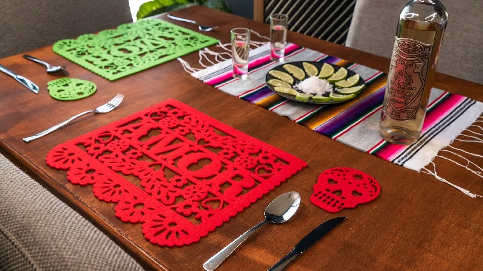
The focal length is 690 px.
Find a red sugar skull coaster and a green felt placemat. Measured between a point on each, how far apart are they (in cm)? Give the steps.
Red sugar skull coaster: pixel (343, 189), depth ≈ 99.8 cm
Green felt placemat: pixel (131, 47), depth ≈ 140.5 cm
Gap in the image plane ≈ 45.4 cm
Depth gap = 140.5 - 99.8 = 40.7 cm
Straight-line distance = √(gap in the image plane² + depth gap²) = √(45.4² + 40.7²) = 61.0 cm
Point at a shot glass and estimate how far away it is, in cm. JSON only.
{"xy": [240, 51], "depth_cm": 128.8}
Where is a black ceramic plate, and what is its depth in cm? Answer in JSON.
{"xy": [297, 81], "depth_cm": 126.0}
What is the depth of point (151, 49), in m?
1.404
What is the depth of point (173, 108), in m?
1.180
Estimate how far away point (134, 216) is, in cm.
94.7
